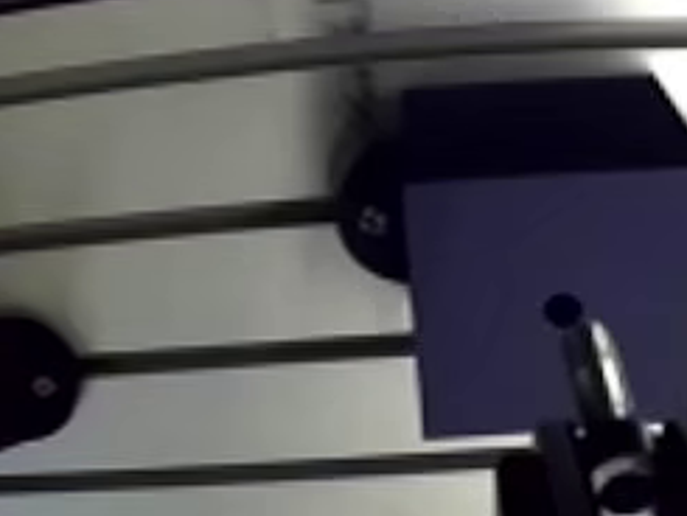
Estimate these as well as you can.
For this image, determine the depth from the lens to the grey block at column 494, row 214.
25 centimetres
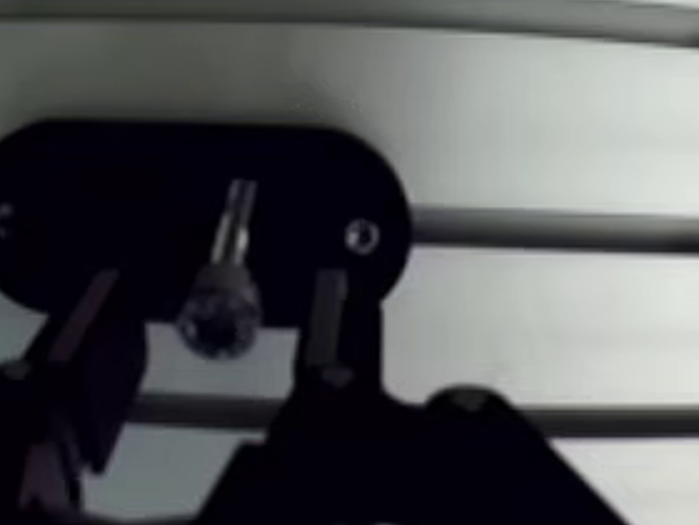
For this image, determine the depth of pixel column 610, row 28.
21 centimetres
